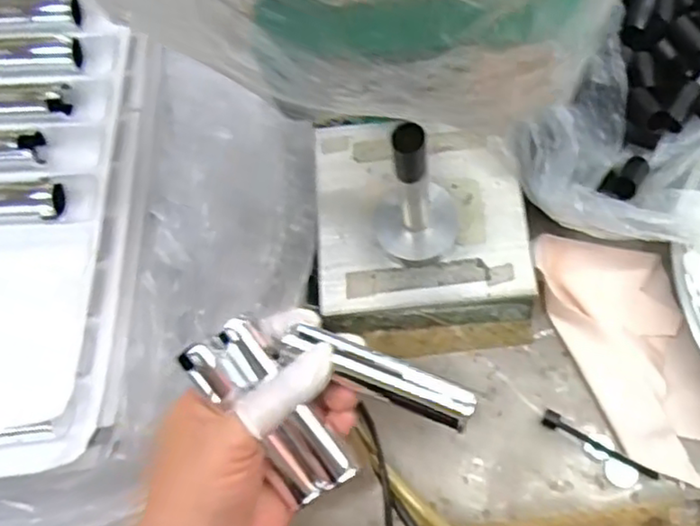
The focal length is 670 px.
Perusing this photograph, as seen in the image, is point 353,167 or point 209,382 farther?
point 353,167

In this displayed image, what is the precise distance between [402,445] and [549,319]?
0.384ft

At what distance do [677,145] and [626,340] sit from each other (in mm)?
125

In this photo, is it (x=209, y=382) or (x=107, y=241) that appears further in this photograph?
(x=107, y=241)

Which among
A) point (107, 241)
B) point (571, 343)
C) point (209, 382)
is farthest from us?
point (571, 343)

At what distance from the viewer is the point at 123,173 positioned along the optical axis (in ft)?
1.222

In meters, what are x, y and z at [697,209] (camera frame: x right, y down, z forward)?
(0.209, -0.032, 0.380)

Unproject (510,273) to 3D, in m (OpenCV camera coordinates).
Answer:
(0.092, 0.006, 0.373)

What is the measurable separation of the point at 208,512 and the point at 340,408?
7.6cm

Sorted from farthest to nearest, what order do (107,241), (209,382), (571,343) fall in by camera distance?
(571,343), (107,241), (209,382)

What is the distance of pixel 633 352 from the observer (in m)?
0.379

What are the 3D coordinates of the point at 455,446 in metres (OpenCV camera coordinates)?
(0.062, 0.106, 0.387)

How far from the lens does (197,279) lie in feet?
1.238

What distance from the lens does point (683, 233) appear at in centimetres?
34.4

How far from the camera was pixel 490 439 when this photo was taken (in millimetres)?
387

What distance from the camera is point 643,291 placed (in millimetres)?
397

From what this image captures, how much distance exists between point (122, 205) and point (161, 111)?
0.064m

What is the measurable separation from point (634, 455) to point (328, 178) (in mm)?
241

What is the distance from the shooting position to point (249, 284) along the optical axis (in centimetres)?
38.9

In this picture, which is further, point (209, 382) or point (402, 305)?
point (402, 305)

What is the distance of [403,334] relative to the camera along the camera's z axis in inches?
16.33

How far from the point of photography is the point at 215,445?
0.287 m

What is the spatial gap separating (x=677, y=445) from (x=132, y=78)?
372mm
